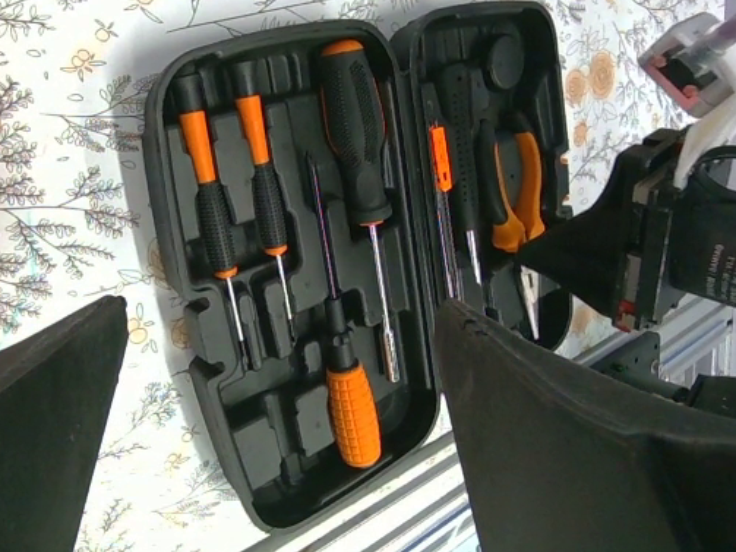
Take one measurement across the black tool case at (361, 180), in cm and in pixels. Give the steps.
Actual size ≈ 25.2 cm
Edge pixels: (338, 20), (403, 456)
Apparent size = sqrt((403 - 338)^2 + (456 - 20)^2) = 441 px
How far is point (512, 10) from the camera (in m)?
0.351
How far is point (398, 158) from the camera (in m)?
0.315
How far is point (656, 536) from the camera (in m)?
0.062
